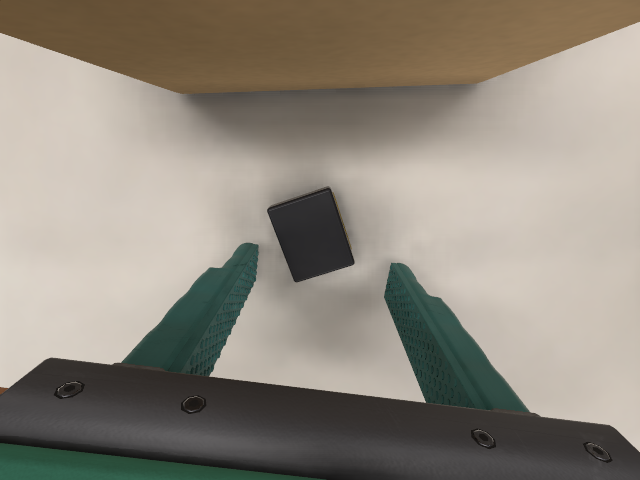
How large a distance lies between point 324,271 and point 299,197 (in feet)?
0.157

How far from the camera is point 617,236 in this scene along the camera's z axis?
21.7 centimetres

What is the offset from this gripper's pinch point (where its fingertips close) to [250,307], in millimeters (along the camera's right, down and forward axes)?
(-50, 28, 26)

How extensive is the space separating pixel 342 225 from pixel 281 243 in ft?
0.125

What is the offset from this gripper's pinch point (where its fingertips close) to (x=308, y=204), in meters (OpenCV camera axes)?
(-0.008, -0.040, -0.013)

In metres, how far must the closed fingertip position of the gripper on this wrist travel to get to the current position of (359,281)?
0.033

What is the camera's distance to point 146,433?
0.059m

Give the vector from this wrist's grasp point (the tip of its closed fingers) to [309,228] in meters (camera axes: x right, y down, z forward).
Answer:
(-0.008, -0.026, -0.009)

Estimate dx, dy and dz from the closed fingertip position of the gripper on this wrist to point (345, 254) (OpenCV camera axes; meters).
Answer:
(0.014, -0.011, -0.004)

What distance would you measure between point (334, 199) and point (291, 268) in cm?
5.0

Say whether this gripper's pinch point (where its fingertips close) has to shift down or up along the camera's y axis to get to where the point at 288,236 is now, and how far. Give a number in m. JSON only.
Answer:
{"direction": "up", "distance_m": 0.021}

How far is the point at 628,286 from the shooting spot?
0.743ft

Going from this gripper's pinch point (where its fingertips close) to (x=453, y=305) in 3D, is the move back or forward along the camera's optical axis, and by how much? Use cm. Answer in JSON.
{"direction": "forward", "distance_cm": 2.4}

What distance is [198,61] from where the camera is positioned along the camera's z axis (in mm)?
118

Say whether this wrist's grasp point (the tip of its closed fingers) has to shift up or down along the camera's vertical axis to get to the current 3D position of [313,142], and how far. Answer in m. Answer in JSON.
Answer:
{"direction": "up", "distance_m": 0.078}

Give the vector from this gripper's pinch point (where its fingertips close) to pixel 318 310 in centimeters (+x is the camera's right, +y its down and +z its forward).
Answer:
(-0.3, 3.0, 2.6)

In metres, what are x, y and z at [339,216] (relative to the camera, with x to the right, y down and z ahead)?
(0.011, -0.014, 0.197)

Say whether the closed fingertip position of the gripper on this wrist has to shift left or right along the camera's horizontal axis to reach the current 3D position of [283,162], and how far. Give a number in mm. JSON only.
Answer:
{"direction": "left", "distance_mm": 24}

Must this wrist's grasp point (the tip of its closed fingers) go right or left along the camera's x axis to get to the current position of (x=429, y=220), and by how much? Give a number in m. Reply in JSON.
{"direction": "right", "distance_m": 0.069}

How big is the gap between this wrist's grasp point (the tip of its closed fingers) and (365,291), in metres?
0.040
